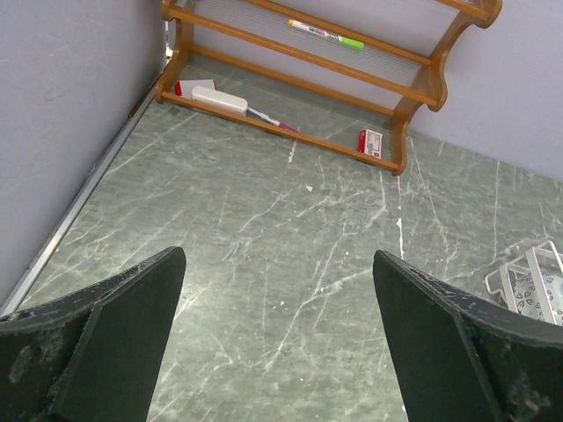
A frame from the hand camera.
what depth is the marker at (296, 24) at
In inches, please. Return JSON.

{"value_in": 24}

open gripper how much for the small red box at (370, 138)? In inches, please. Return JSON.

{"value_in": 2}

